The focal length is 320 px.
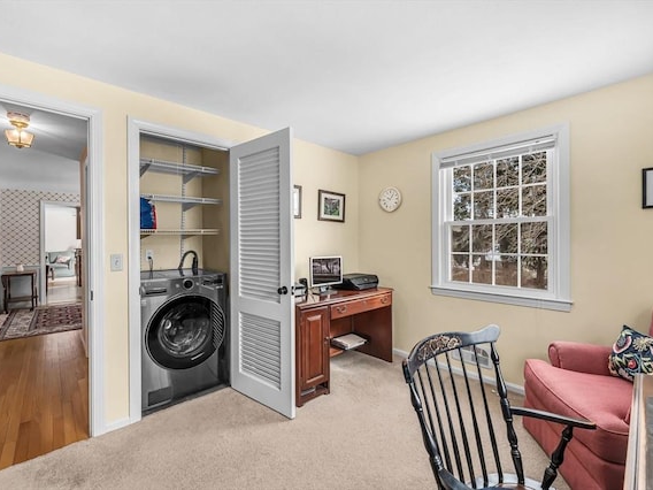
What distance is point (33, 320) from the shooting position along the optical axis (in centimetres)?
496

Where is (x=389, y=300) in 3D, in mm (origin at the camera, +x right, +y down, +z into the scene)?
(664, 600, 3460)

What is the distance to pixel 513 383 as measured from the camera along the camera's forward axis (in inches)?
110

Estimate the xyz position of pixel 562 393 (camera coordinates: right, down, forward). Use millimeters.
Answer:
(1271, 805, 1775)

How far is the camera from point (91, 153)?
2.08m

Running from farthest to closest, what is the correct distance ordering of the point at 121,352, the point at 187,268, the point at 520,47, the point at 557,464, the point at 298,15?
the point at 187,268
the point at 121,352
the point at 520,47
the point at 298,15
the point at 557,464

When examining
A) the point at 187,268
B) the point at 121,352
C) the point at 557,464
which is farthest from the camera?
the point at 187,268

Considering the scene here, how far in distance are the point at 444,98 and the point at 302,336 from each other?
2149 millimetres

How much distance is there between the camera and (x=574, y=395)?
1.75 m

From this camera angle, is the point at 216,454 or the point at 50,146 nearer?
the point at 216,454

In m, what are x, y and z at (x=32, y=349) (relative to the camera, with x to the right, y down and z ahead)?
(-3.54, 1.25, 3.71)

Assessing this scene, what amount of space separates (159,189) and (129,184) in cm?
65

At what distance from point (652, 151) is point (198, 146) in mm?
3450

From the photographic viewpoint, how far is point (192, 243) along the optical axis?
3134 mm

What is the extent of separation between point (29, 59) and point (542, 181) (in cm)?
373

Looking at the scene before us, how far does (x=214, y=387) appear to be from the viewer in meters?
2.74

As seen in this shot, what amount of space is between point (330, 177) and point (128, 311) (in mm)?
2446

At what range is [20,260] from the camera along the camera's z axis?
6.10 m

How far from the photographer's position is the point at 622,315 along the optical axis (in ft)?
7.57

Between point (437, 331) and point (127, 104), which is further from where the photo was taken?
point (437, 331)

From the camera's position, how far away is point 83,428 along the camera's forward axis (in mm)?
2164

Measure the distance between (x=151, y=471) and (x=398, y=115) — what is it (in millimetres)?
3074

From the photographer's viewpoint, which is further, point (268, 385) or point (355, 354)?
point (355, 354)
